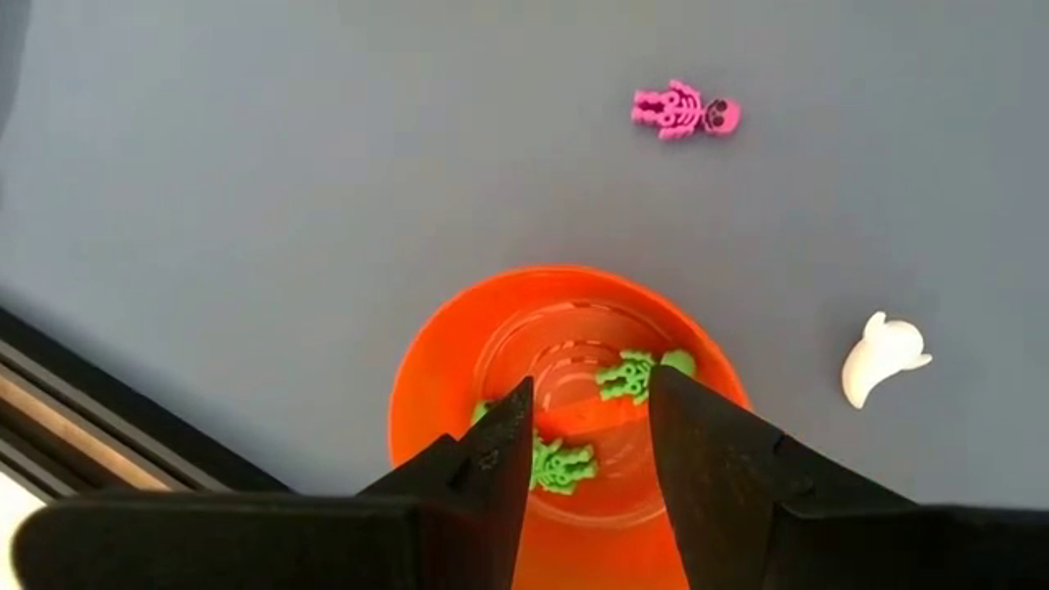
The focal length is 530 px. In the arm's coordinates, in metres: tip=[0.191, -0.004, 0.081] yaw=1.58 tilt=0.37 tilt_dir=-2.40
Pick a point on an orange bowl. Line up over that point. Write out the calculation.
Orange bowl: at (544, 322)
Where the gripper would land: (617, 335)
Offset right in the image ≈ -0.027 m
Offset up in the image ≈ 0.004 m
Image right, in the arm's axes = (cos(yaw), sin(yaw)) = (cos(1.58), sin(1.58)) = (-0.009, 1.000)
Image up, in the arm's axes = (-sin(yaw), cos(yaw)) = (-1.000, -0.009)
Move = offset right × image right + offset up × image up = -0.027 × (-0.009, 1.000) + 0.004 × (-1.000, -0.009) = (-0.004, -0.027) m
Goal = tip + move = (0.191, -0.004) + (-0.004, -0.027) = (0.187, -0.031) m
Distance to move = √((-0.004)² + (-0.027)²) = 0.027 m
Lined up already (within 0.02 m)? 0.027 ≥ 0.02, so no
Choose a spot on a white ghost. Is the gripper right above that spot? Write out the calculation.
White ghost: at (887, 353)
Where the gripper would land: (617, 335)
Offset right in the image ≈ 0.085 m
Offset up in the image ≈ -0.003 m
Image right, in the arm's axes = (cos(yaw), sin(yaw)) = (cos(1.58), sin(1.58)) = (-0.009, 1.000)
Image up, in the arm's axes = (-sin(yaw), cos(yaw)) = (-1.000, -0.009)
Move = offset right × image right + offset up × image up = 0.085 × (-0.009, 1.000) + (-0.003) × (-1.000, -0.009) = (0.002, 0.085) m
Goal = tip + move = (0.191, -0.004) + (0.002, 0.085) = (0.193, 0.081) m
Distance to move = √(0.002² + 0.085²) = 0.085 m
Lined up (within 0.02 m)? 0.085 ≥ 0.02, so no
